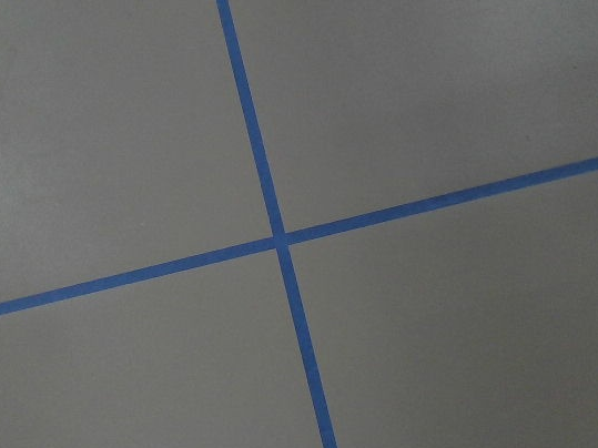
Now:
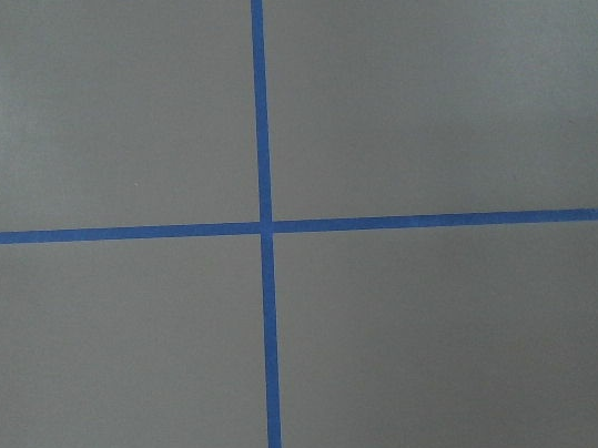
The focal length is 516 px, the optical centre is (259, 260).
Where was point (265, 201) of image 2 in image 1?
[274, 214]
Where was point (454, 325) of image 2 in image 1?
[494, 303]
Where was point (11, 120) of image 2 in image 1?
[9, 185]
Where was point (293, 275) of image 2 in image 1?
[317, 284]
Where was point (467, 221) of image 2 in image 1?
[486, 192]
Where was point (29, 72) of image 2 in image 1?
[17, 135]
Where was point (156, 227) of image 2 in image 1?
[171, 263]
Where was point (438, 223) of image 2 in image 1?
[456, 201]
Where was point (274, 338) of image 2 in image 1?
[311, 352]
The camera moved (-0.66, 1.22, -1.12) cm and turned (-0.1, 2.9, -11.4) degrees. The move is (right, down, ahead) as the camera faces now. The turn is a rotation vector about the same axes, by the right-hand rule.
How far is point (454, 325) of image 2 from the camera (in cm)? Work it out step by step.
In image 1: (494, 303)
Lens distortion: small
Without the rotation = (494, 303) rotated by (0.1, -2.9, 11.4) degrees = (451, 343)
Disparity in y = 343 − 325 = 18 px
Pixels from centre = 343 − 260 = 83 px
Depth = (focal length × move down − pixels from centre × move ahead) ÷ disparity = (516 × 1.22 − 83 × (-1.12)) ÷ 18 = (629.52 − (-92.96)) ÷ 18 = 722.48 ÷ 18 = 40.1 cm
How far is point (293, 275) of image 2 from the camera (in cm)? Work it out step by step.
In image 1: (317, 284)
Lens distortion: small
Without the rotation = (317, 284) rotated by (0.1, -2.9, 11.4) degrees = (285, 291)
Disparity in y = 291 − 275 = 16 px
Pixels from centre = 291 − 260 = 31 px
Depth = (focal length × move down − pixels from centre × move ahead) ÷ disparity = (516 × 1.22 − 31 × (-1.12)) ÷ 16 = (629.52 − (-34.72)) ÷ 16 = 664.24 ÷ 16 = 41.5 cm
